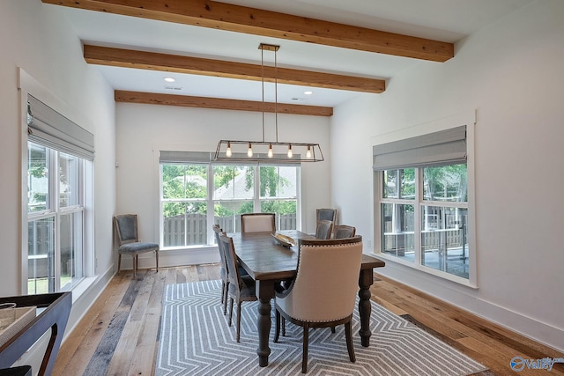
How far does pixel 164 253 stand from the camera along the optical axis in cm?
517

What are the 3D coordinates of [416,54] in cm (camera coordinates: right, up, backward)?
(142, 142, -322)

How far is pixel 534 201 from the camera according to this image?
2639 millimetres

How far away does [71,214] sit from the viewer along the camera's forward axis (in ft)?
10.7

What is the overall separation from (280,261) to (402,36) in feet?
8.42

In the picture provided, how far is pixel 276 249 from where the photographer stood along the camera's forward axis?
10.1 feet

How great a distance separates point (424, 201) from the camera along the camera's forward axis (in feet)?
12.9

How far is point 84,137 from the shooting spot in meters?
3.22

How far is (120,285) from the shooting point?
4.17 m

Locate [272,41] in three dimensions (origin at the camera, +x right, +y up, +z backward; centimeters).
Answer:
(-10, 156, -325)

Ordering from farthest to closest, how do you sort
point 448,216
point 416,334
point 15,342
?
point 448,216 > point 416,334 > point 15,342

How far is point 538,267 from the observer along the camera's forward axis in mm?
2621

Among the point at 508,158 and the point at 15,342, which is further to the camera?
the point at 508,158

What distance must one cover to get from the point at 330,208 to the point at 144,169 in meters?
3.49

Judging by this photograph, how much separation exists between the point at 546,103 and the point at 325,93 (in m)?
3.08

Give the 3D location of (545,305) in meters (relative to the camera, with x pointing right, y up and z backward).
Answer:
(2.22, -1.00, -2.57)

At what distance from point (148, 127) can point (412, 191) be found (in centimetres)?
427

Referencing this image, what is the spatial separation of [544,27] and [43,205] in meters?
4.51

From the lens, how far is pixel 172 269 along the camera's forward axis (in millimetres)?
5031

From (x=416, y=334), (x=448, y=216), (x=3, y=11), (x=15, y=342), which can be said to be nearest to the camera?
(x=15, y=342)

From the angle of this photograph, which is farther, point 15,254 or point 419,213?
point 419,213

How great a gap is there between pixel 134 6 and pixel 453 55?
3202 mm
